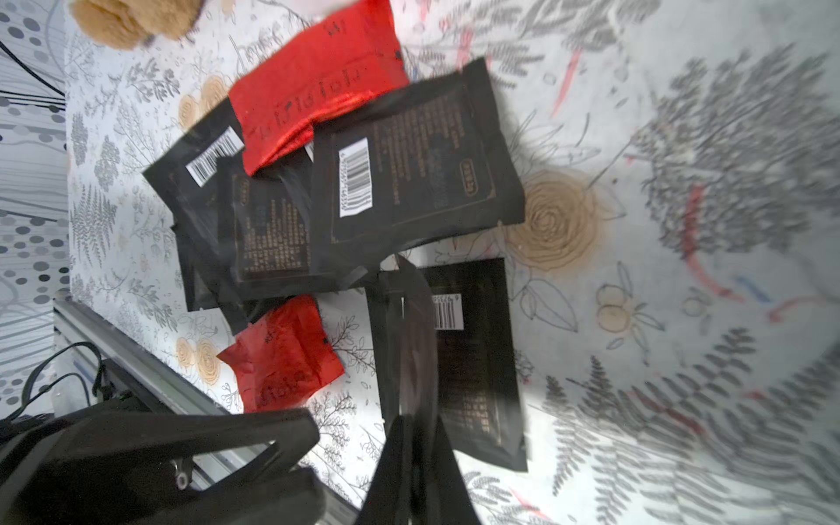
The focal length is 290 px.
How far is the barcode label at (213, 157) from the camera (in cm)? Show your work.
Actual size: about 3.5 cm
Opposite edges: (192, 177), (237, 136)
Size in the image = sqrt((237 - 192)^2 + (177 - 136)^2) = 61 px
Distance from the camera = focal length * actual size / size in the image = 290 * 3.5 / 61 = 16.6 cm
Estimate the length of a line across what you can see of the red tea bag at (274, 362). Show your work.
Actual size: about 6.7 cm
Opposite edges: (237, 380), (326, 337)
Size in the image = sqrt((326 - 237)^2 + (380 - 337)^2) = 99 px
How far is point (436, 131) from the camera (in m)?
0.129
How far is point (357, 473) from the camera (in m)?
0.185
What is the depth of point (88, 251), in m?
0.382
